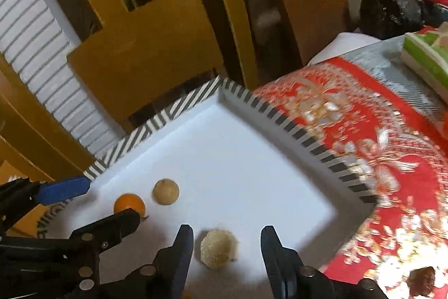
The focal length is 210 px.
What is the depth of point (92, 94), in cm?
45.6
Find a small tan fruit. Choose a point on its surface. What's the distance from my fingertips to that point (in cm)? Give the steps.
Where the fingertips would meet: at (227, 233), depth ≈ 12.9 cm
Small tan fruit: at (165, 193), depth ≈ 19.3 cm
Ahead = object depth − fingertip depth = 19.3 − 12.9 = 6.4 cm
Right of the fingertips ≈ -5.8 cm
Down from the fingertips ≈ -2.1 cm
Total distance = √(ahead² + right² + down²) = √(6.4² + (-5.8)² + (-2.1)²) = 8.9 cm
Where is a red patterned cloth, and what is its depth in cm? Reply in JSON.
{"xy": [390, 132], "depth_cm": 18.7}
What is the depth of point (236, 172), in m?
0.21
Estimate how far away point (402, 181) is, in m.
0.16
